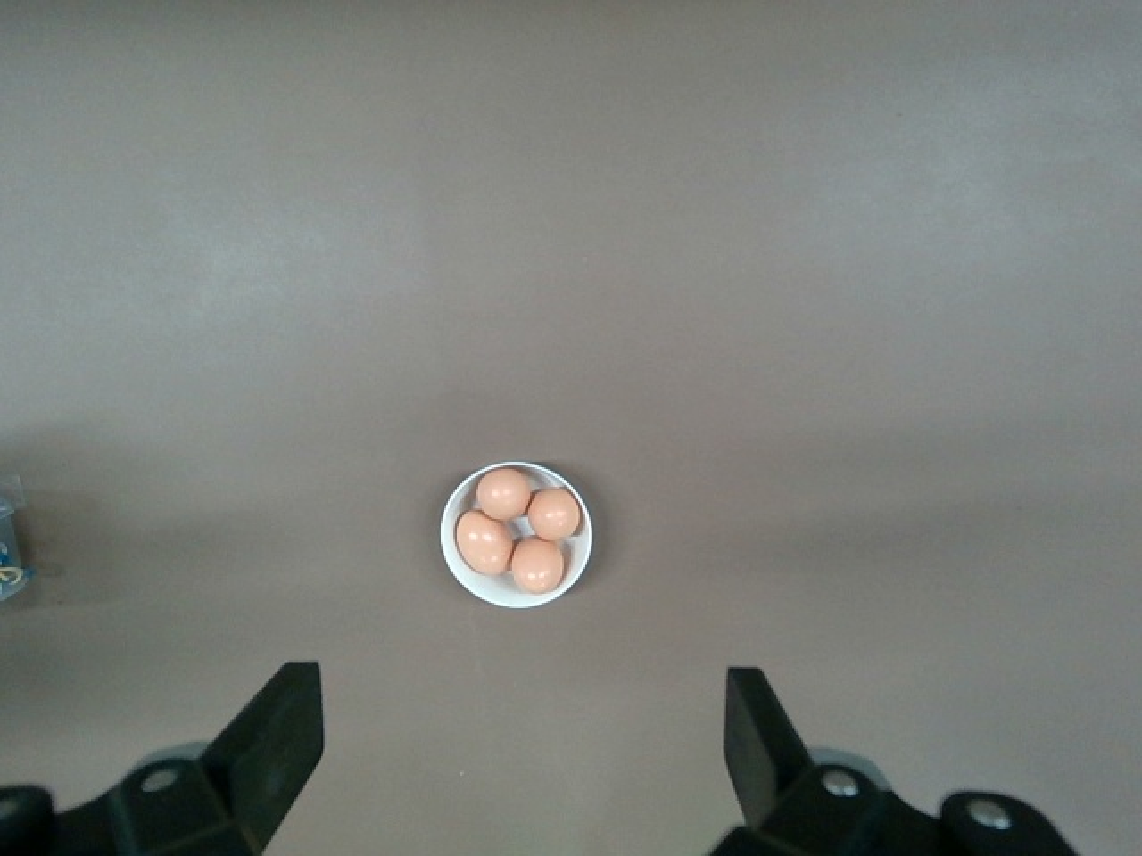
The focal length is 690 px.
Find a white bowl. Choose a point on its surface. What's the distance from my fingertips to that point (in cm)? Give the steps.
Where the fingertips would meet: at (529, 682), depth ≈ 16.4 cm
White bowl: at (496, 589), depth ≈ 55.5 cm
Ahead = object depth - fingertip depth = 55.5 - 16.4 = 39.1 cm
Right of the fingertips ≈ -5.2 cm
Down from the fingertips ≈ 6.8 cm
Straight-line distance = √(ahead² + right² + down²) = √(39.1² + (-5.2)² + 6.8²) = 40.0 cm
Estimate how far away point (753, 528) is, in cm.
58.6
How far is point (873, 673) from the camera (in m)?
0.606
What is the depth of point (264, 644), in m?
0.611
